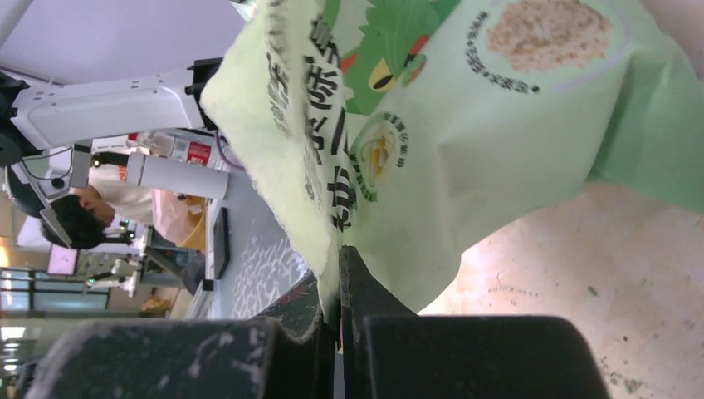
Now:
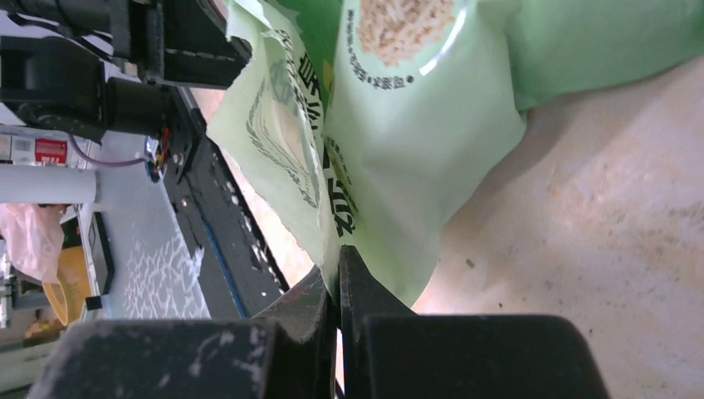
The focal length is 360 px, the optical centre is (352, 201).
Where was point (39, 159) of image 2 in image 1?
[189, 158]
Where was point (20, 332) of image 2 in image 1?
[139, 304]
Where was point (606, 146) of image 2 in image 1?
out of view
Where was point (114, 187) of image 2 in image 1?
[241, 188]
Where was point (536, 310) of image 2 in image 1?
[671, 350]
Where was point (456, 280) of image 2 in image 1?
[574, 306]
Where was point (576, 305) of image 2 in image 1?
out of view
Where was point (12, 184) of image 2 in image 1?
[169, 175]
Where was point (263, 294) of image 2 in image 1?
hidden
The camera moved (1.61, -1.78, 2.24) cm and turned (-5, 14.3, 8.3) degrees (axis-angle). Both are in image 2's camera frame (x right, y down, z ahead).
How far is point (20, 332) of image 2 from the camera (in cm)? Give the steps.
In image 1: (139, 304)
Lens distortion: small
Without the rotation = (139, 304) rotated by (5, -14.3, -8.3) degrees = (22, 330)
Parallax in x = 22 − 20 = 2 px, too small to triangulate
Estimated depth ≈ 480.6 cm
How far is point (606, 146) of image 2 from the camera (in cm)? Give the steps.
In image 1: out of view, so can't triangulate
Estimated depth ≈ 14.0 cm
